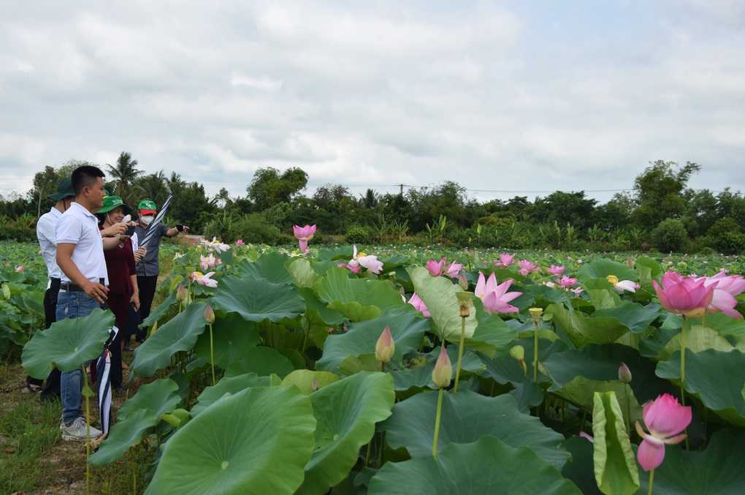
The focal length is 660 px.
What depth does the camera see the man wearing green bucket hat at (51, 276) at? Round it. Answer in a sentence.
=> The man wearing green bucket hat at (51, 276) sits about 464 cm away.
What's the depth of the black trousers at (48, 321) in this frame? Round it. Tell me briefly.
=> 487 cm or so.
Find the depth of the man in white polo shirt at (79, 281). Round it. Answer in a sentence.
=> That's 423 cm.
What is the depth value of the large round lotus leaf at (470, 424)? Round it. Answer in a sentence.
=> That's 215 cm.
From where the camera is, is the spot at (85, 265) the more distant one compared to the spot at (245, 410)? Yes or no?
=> Yes.
